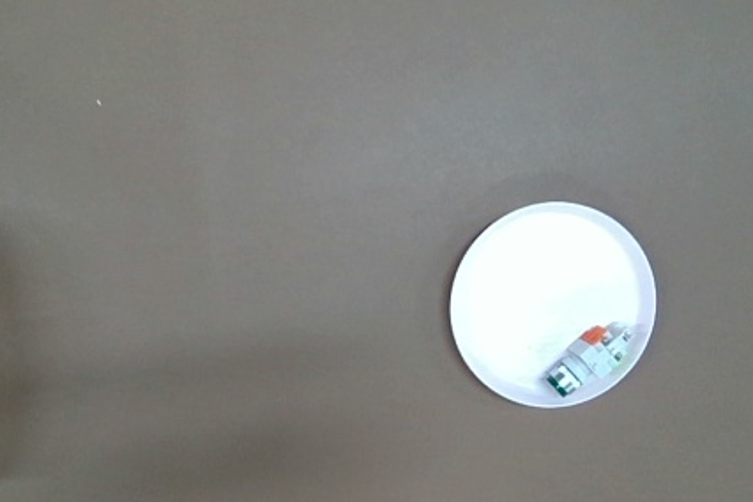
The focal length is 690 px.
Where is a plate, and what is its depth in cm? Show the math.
Position in the image: (552, 269)
Edge pixels: (553, 202), (553, 407)
Size in the image = 407 - 202 = 205 px
Actual size ≈ 18.4 cm
Distance from the camera = focal length * actual size / size in the image = 690 * 18.4 / 205 = 61.9 cm
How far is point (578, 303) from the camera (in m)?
0.62
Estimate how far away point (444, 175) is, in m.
0.61
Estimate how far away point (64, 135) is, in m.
0.61
